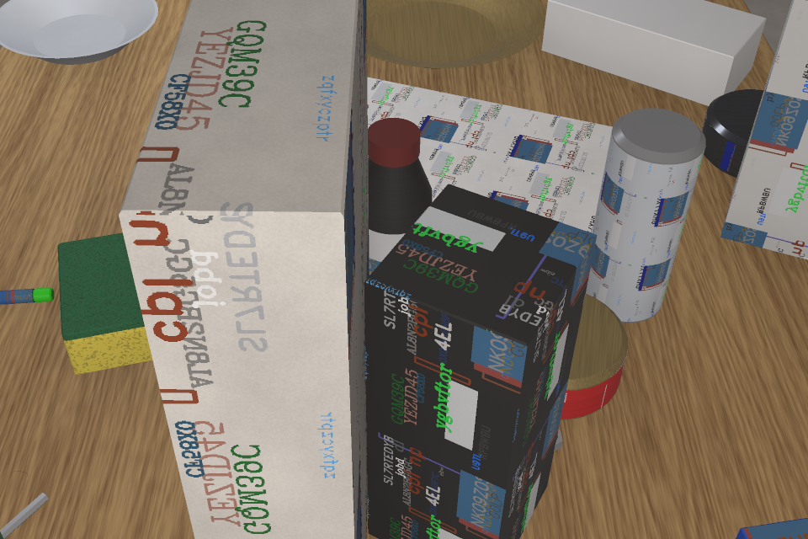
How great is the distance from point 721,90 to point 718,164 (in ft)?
0.296

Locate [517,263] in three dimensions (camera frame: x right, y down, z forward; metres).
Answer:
(0.046, -0.003, 0.395)

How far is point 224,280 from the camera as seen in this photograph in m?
0.243

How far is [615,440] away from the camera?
0.557 m

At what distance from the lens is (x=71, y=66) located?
0.847m

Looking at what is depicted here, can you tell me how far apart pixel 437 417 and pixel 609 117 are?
457 mm

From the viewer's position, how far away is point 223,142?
24.9cm

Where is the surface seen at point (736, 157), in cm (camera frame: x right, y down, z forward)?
(25.0, -8.4, 72.9)

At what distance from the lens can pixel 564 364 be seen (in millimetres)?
447

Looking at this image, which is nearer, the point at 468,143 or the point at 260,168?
the point at 260,168

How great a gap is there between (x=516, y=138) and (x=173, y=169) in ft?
1.730

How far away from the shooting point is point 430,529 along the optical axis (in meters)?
0.475

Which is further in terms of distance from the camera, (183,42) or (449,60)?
(449,60)

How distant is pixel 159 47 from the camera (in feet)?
2.864

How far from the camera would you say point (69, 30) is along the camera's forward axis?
88.5cm

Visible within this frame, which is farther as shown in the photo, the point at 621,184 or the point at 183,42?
the point at 621,184

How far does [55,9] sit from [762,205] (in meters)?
0.649
